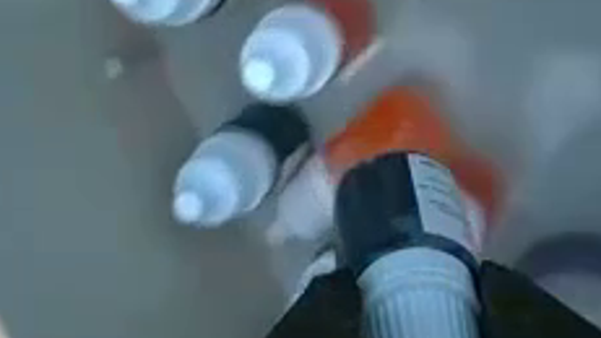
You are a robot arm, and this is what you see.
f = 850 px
Measure the small white-capped bottle at column 248, row 159 for me, longest side.
(a) 0.038 m
(b) 0.109 m
(c) 0.065 m
(a)
Would the small white-capped bottle at column 248, row 159 go between two walls 0.008 m apart?
(a) No
(b) Yes
(a)
Looking at this photo, what's the depth of the small white-capped bottle at column 248, row 159?
(a) 0.180 m
(b) 0.332 m
(c) 1.128 m
(d) 0.611 m
(a)
